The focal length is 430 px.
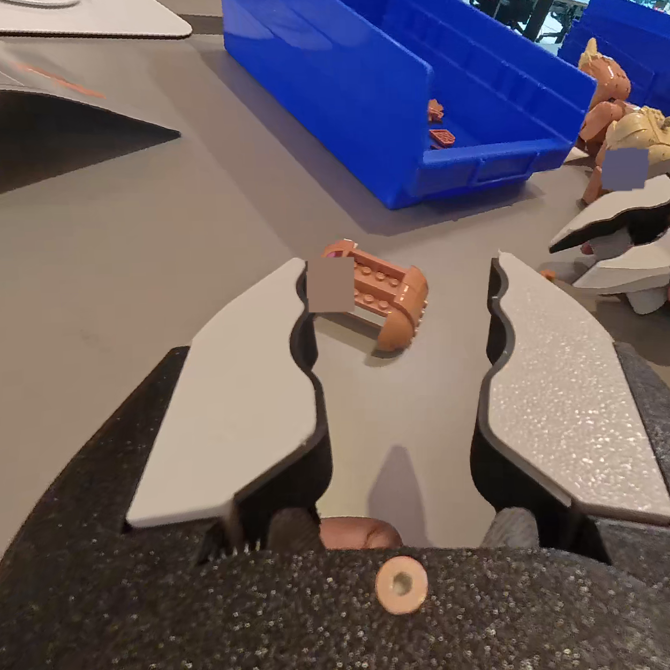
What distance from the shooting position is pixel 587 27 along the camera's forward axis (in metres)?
0.726

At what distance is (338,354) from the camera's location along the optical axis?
0.701 ft

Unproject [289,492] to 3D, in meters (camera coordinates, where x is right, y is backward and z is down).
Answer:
(-0.006, -0.075, 0.024)

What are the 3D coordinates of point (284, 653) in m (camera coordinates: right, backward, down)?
(-0.004, -0.050, 0.032)

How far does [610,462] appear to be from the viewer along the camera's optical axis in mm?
63

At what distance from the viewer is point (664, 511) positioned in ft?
0.186

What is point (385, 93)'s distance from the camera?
250mm

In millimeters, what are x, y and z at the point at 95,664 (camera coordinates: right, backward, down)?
(-23, -52, 33)

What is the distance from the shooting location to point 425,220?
0.304m

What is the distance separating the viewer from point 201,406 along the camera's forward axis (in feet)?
0.276

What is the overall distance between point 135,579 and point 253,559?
0.016 meters

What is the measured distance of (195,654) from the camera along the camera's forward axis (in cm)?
5.1

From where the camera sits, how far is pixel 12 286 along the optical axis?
0.670 ft

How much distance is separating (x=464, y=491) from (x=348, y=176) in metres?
0.236
